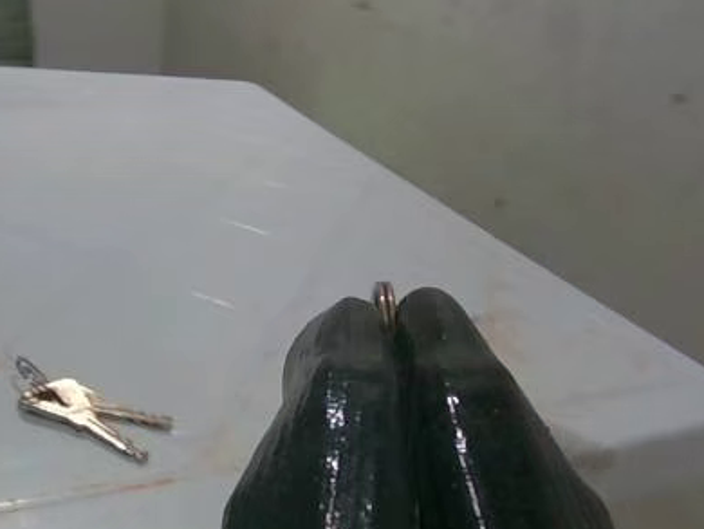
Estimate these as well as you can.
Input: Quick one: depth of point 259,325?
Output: About 377 mm from the camera.
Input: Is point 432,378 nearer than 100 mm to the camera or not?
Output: yes
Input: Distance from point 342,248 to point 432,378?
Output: It's about 421 mm.
